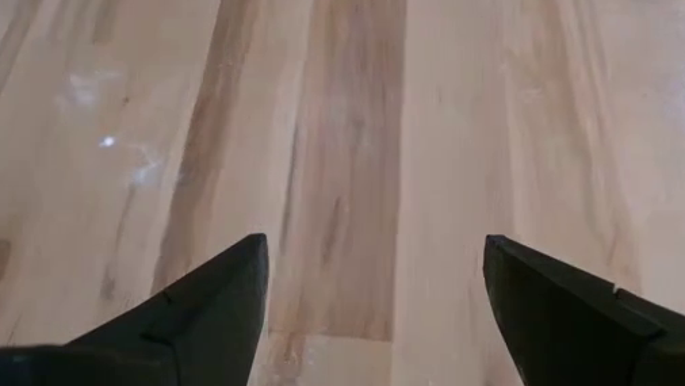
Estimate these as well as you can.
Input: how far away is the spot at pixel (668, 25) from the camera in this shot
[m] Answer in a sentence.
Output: That's 0.192 meters.
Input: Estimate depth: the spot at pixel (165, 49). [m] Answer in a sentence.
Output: That's 0.194 meters.
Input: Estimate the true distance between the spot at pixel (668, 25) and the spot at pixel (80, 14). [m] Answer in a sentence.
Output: They're about 0.271 meters apart.
